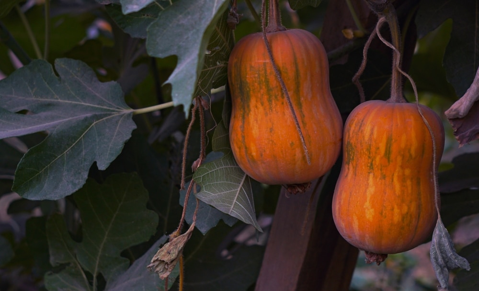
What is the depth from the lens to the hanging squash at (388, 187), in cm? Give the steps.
Opposite edges: (386, 101), (386, 255)
Actual size parallel to the image plane ≈ 14.6 cm
Size in pixels = 255 - 101 = 154 px
Focal length ≈ 1130 px
Depth = focal length · actual size / size in pixels = 1130 · 14.6 / 154 = 107.1 cm
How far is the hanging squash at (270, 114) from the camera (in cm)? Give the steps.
Opposite edges: (285, 30), (285, 184)
Actual size parallel to the image plane ≈ 14.8 cm
Size in pixels = 184 - 30 = 154 px
Depth = focal length · actual size / size in pixels = 1130 · 14.8 / 154 = 108.6 cm
